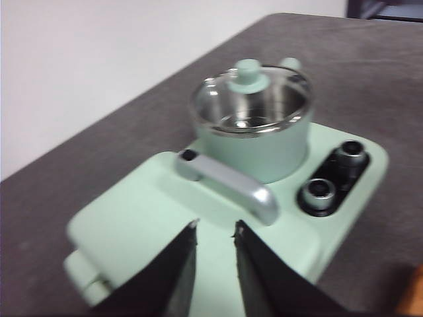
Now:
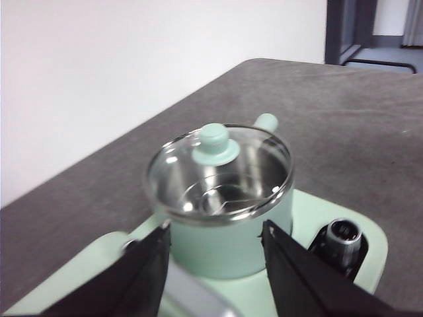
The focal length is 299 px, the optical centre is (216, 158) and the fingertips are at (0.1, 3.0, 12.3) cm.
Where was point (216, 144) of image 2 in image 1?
[251, 75]
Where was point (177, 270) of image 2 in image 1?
[220, 164]
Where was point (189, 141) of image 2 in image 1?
[225, 78]
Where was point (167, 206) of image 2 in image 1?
[211, 123]
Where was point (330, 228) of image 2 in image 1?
[340, 147]
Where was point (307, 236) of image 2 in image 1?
[321, 157]
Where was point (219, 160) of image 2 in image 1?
[252, 89]
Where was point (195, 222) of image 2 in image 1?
[233, 135]
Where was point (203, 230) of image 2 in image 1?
[238, 141]
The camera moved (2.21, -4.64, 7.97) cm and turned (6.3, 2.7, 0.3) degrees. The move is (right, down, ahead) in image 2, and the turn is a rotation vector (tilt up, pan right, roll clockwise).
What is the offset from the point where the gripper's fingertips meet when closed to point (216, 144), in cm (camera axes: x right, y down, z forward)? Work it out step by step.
In image 1: (251, 75)
Lens distortion: small
With the camera's turn undone = (251, 75) rotated by (-6.3, -2.7, -0.3) degrees = (236, 110)
Parallax in y = 110 - 144 = -34 px
Pixels from centre = 110 - 158 = -48 px
Depth = (focal length × move down - pixels from centre × move ahead) / parallax = (299 × (-4.64) - (-48) × 7.97) / (-34) = (-1387.36 - (-382.56)) / (-34) = -1004.8 / (-34) = 29.6 cm
Right of the camera = (x - centre x) × depth / focal length = (216 - 216) × 29.6 / 299 = 0.0 cm
Down from the camera = (y - centre y) × depth / focal length = (144 - 158) × 29.6 / 299 = -1.4 cm
Offset = (right, down, depth) - fingertips = (0.0, -1.4, 29.6) - (0.1, 3.0, 12.3) = (-0.1, -4.4, 17.3) cm
Is that point where the fingertips would close? no
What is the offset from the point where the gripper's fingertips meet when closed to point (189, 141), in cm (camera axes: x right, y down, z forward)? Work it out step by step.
In image 1: (225, 78)
Lens distortion: small
With the camera's turn undone = (225, 78) rotated by (-6.3, -2.7, -0.3) degrees = (211, 112)
Parallax in y = 112 - 141 = -29 px
Pixels from centre = 112 - 158 = -46 px
Depth = (focal length × move down - pixels from centre × move ahead) / parallax = (299 × (-4.64) - (-46) × 7.97) / (-29) = (-1387.36 - (-366.62)) / (-29) = -1020.74 / (-29) = 35.2 cm
Right of the camera = (x - centre x) × depth / focal length = (189 - 216) × 35.2 / 299 = -3.2 cm
Down from the camera = (y - centre y) × depth / focal length = (141 - 158) × 35.2 / 299 = -2.0 cm
Offset = (right, down, depth) - fingertips = (-3.2, -2.0, 35.2) - (0.1, 3.0, 12.3) = (-3.3, -5.0, 22.9) cm
Is that point where the fingertips would close? no
